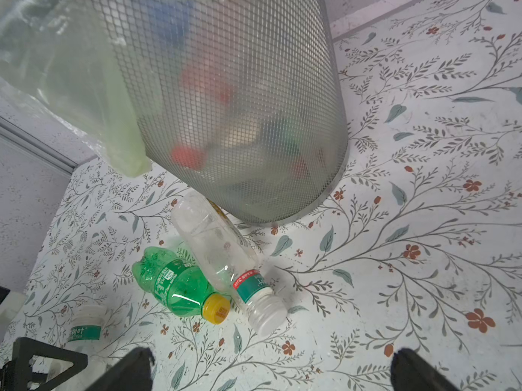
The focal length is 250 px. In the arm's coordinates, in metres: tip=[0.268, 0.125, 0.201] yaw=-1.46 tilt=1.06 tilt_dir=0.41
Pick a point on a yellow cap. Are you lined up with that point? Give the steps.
Yellow cap: at (216, 309)
Where the gripper would land if lowered vertically: (364, 368)
Gap right in the image ≈ -0.148 m
Gap up in the image ≈ 0.058 m
Image right, in the arm's axes = (cos(yaw), sin(yaw)) = (cos(-1.46), sin(-1.46)) = (0.111, -0.994)
Image up, in the arm's axes = (-sin(yaw), cos(yaw)) = (0.994, 0.111)
Move = gap right × image right + gap up × image up = -0.148 × (0.111, -0.994) + 0.058 × (0.994, 0.111) = (0.041, 0.154) m
Target = tip + move = (0.268, 0.125) + (0.041, 0.154) = (0.309, 0.279) m
Distance to move = √(0.041² + 0.154²) = 0.159 m
Lined up (within 0.02 m)? 0.159 ≥ 0.02, so no
